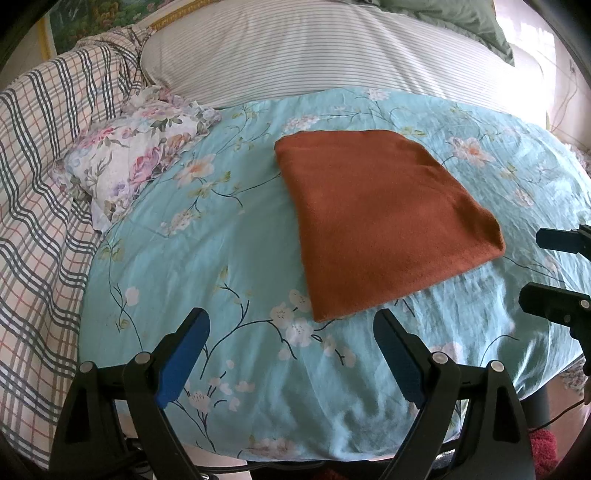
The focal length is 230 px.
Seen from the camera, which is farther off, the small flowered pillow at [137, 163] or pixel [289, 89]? Pixel [289, 89]
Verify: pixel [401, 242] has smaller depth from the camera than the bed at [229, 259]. Yep
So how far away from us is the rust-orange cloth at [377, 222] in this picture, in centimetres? 21.8 cm
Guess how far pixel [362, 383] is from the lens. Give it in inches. 6.2 in
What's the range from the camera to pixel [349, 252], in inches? 8.0 in
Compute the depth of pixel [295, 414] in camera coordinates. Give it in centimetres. 15.2 cm
